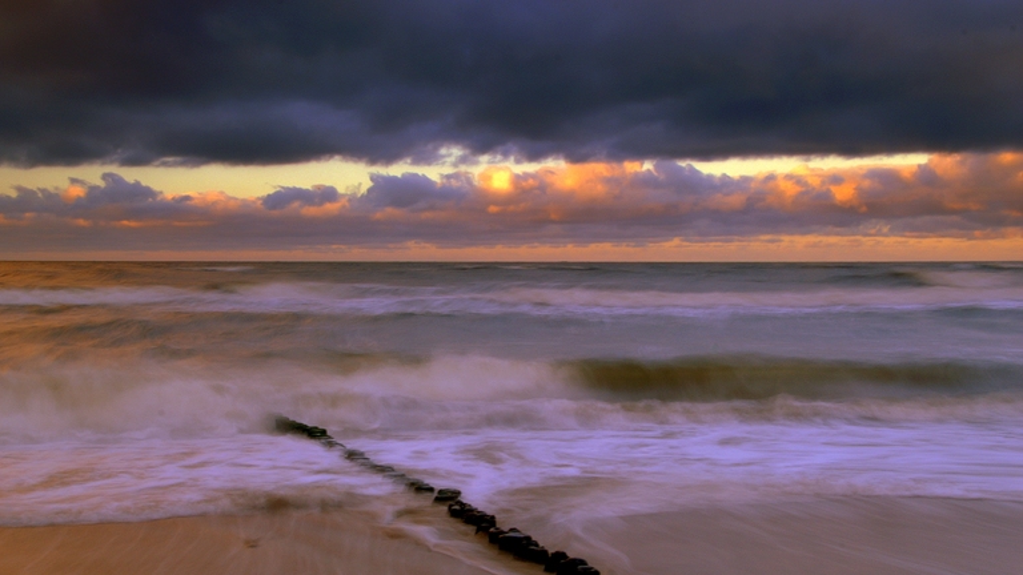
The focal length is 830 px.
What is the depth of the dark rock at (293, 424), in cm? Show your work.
Edges: (273, 421), (308, 432)
Physical size ≈ 32.3 cm
Size in the image = √((308 - 273)² + (432 - 421)²) = 37 px
Depth = focal length × physical size / size in the image = 830 × 32.3 / 37 = 724.6 cm
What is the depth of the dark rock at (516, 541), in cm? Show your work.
Edges: (497, 541), (531, 541)
Physical size ≈ 14.8 cm
Size in the image = 531 - 497 = 34 px
Depth = focal length × physical size / size in the image = 830 × 14.8 / 34 = 361.3 cm
